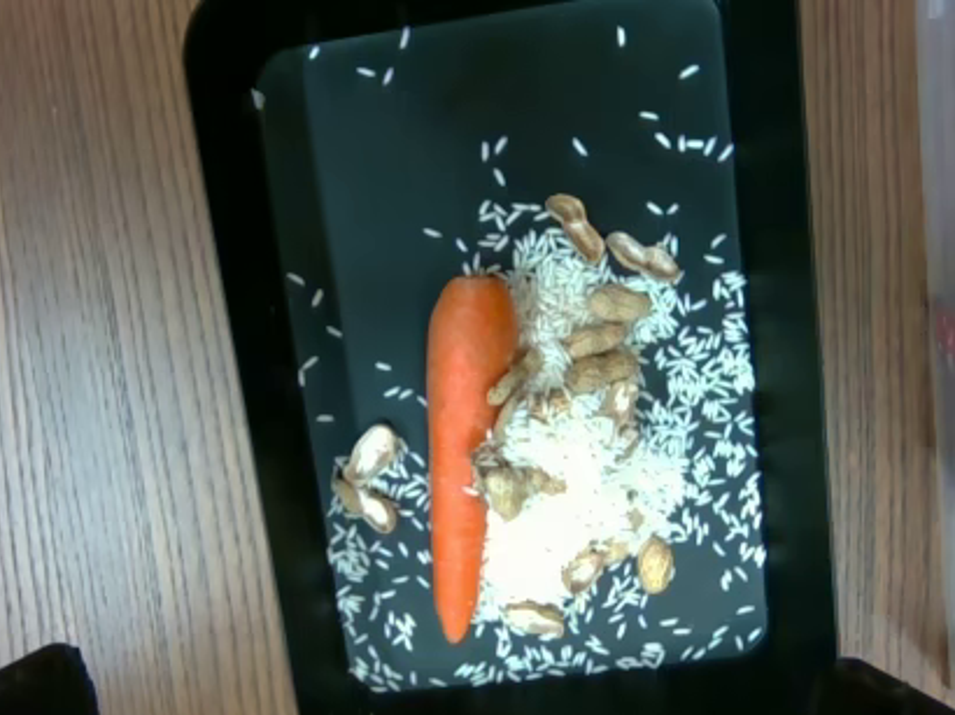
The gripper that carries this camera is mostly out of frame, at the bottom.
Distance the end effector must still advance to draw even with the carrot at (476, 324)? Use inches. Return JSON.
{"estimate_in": 6.8}
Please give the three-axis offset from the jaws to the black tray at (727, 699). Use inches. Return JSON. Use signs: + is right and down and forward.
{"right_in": 4.2, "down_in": 6.1, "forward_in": 5.8}
